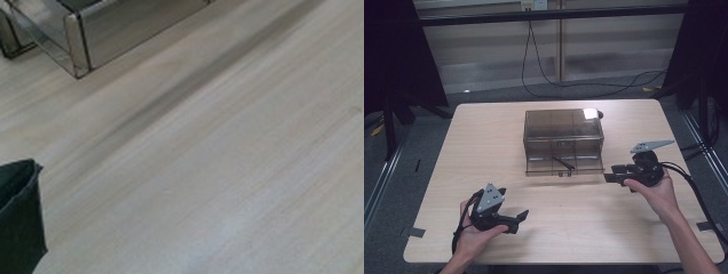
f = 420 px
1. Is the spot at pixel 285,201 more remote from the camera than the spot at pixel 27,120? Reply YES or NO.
NO
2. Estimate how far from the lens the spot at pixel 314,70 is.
218mm
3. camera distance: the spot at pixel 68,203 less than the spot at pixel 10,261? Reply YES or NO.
NO
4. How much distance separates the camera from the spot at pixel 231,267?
148mm
